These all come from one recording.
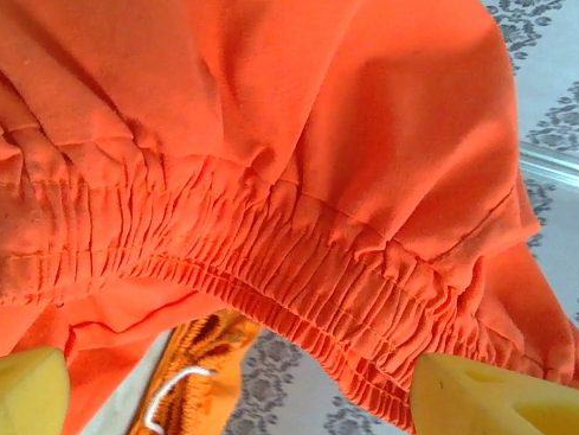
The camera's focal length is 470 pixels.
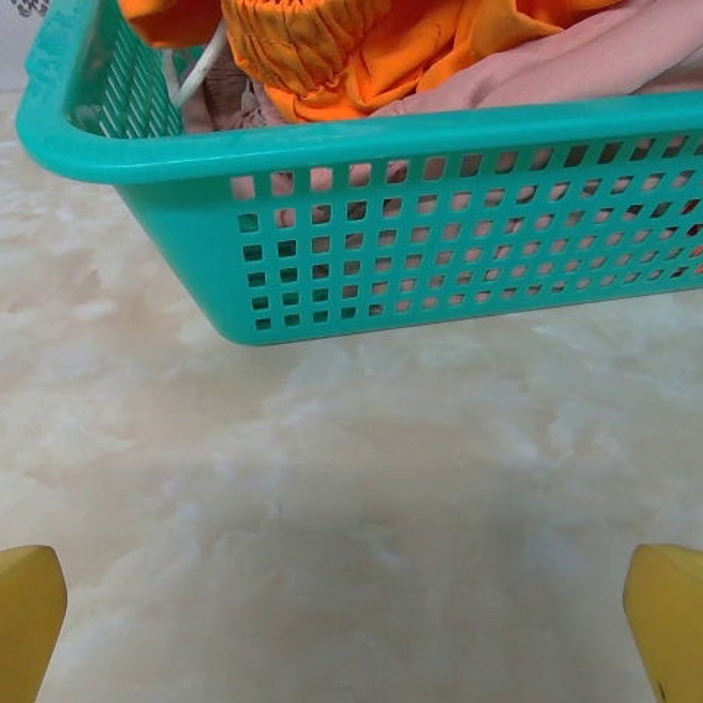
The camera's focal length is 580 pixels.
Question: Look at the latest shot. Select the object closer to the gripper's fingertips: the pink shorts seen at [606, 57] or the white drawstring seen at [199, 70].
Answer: the pink shorts

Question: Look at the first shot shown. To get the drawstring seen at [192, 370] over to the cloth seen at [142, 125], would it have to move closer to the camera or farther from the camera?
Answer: closer

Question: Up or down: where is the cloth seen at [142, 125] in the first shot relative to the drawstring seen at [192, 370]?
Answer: up

